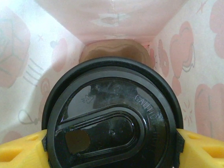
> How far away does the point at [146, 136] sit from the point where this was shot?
The camera is separated from the point at [146, 136] by 81 millimetres.
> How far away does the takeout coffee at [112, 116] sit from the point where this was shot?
The camera is separated from the takeout coffee at [112, 116] by 81 millimetres.
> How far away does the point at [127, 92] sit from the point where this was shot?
The camera is separated from the point at [127, 92] by 82 millimetres.
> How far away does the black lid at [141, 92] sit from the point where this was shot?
The camera is separated from the black lid at [141, 92] by 82 millimetres.
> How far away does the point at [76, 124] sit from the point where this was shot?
The camera is separated from the point at [76, 124] by 80 millimetres.
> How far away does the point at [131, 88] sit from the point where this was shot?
The camera is separated from the point at [131, 88] by 82 millimetres.
